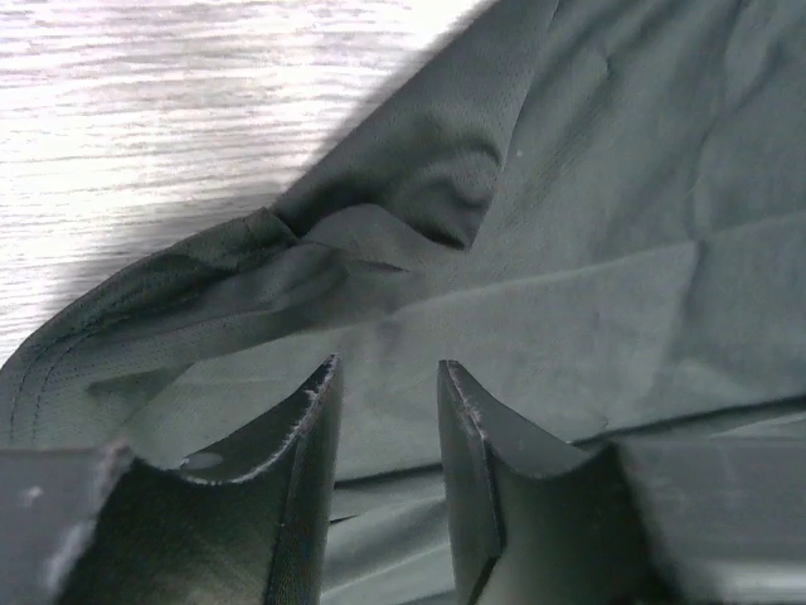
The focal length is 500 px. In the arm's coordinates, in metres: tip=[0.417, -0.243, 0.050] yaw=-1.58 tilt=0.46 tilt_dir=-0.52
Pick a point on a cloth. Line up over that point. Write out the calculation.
Cloth: at (567, 214)
Where the gripper would land: (373, 319)
Gap right in the picture ~ 0.070 m
Gap up in the picture ~ 0.034 m
Picture right, in the arm's axes = (cos(yaw), sin(yaw)) = (cos(-1.58), sin(-1.58)) = (-0.009, -1.000)
Picture up, in the arm's axes = (-sin(yaw), cos(yaw)) = (1.000, -0.009)
Move = gap right * picture right + gap up * picture up = 0.070 * (-0.009, -1.000) + 0.034 * (1.000, -0.009) = (0.033, -0.070) m
Target = tip + move = (0.417, -0.243) + (0.033, -0.070) = (0.450, -0.313) m
Distance to move = sqrt(0.033**2 + (-0.070)**2) = 0.077 m
Lined up to begin with (within 0.02 m)? 0.077 >= 0.02, so no
